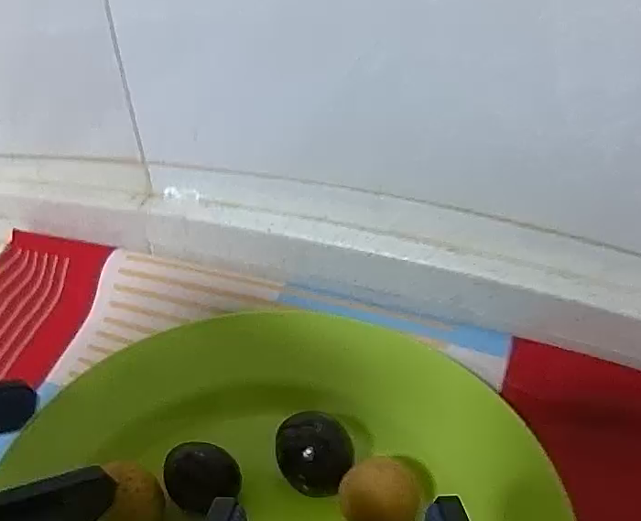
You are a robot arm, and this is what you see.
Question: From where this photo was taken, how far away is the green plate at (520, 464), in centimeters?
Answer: Approximately 17.9cm.

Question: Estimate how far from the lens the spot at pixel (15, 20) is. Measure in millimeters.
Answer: It's roughly 241mm from the lens.

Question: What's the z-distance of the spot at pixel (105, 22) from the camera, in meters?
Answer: I'd say 0.227m.

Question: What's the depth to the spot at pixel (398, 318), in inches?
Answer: The camera is 9.5in from the spot at pixel (398, 318).

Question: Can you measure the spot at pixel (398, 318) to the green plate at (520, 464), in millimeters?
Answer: About 85mm, straight-line.

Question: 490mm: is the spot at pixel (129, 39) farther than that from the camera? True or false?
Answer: false

